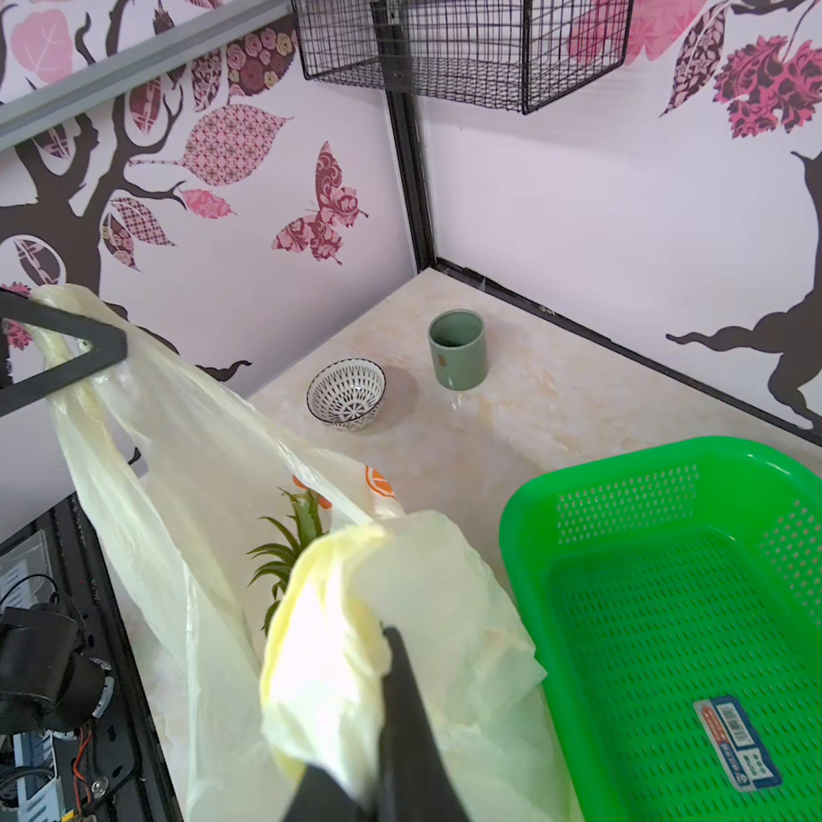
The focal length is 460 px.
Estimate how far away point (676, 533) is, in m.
0.471
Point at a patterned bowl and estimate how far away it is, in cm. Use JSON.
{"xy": [346, 392], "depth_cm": 69.1}
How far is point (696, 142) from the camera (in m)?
0.476
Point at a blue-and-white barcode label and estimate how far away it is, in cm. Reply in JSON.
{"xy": [743, 755], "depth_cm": 35.6}
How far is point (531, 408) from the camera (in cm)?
62.2
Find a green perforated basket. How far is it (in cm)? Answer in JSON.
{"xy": [702, 580], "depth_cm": 44.1}
